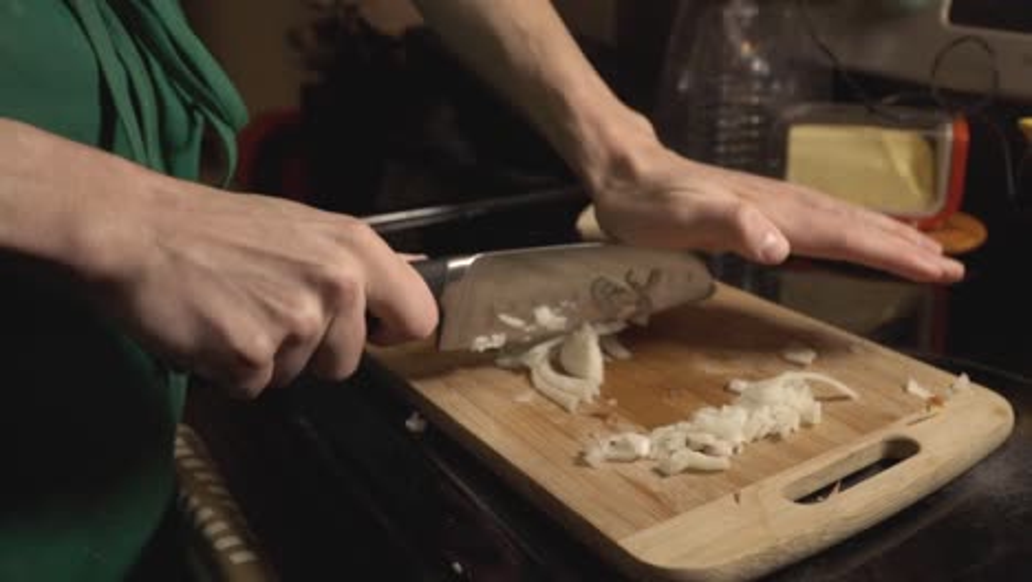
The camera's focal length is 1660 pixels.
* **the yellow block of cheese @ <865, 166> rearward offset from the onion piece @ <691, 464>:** 0.324 metres
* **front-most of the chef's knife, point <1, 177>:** point <1, 177>
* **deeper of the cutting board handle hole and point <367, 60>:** point <367, 60>
